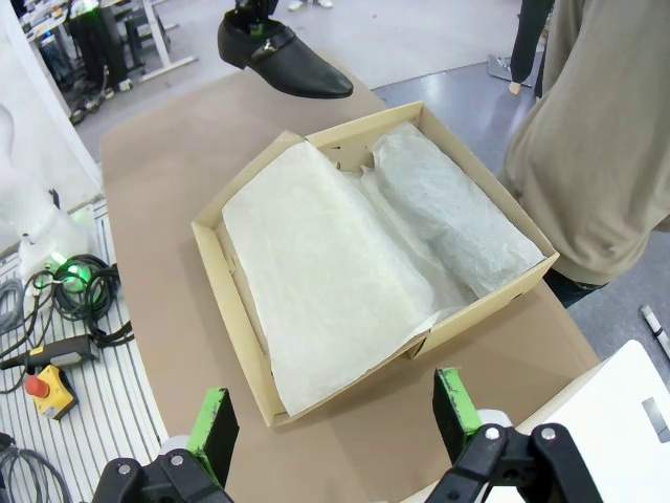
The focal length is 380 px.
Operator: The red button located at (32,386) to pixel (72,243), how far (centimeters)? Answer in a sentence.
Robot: Pixel (72,243) lies at a distance from the red button located at (32,386) of about 29.8 cm.
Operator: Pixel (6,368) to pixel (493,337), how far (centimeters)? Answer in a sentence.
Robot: Pixel (493,337) lies at a distance from pixel (6,368) of about 91.9 cm.
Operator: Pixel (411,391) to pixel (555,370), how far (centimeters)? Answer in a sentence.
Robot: Pixel (555,370) lies at a distance from pixel (411,391) of about 19.0 cm.
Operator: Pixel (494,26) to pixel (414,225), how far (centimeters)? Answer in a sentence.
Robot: Pixel (414,225) lies at a distance from pixel (494,26) of about 256.1 cm.
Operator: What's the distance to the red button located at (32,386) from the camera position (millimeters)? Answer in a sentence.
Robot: Looking through the camera, the red button located at (32,386) is about 490 mm away.
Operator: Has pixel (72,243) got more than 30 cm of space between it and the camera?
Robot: Yes
